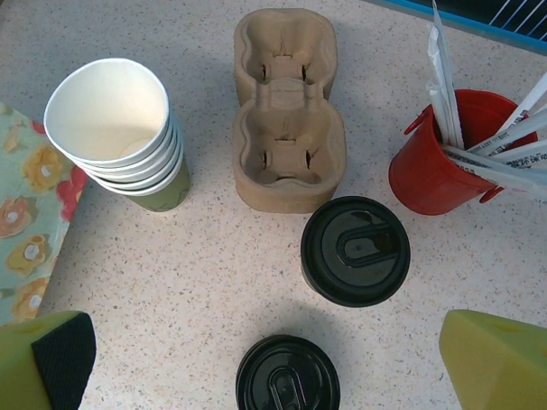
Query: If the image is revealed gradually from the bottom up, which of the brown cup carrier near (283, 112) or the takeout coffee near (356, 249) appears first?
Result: the takeout coffee
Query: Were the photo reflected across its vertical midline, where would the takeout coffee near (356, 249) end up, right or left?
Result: left
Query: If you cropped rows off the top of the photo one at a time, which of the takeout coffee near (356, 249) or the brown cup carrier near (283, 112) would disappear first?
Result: the brown cup carrier
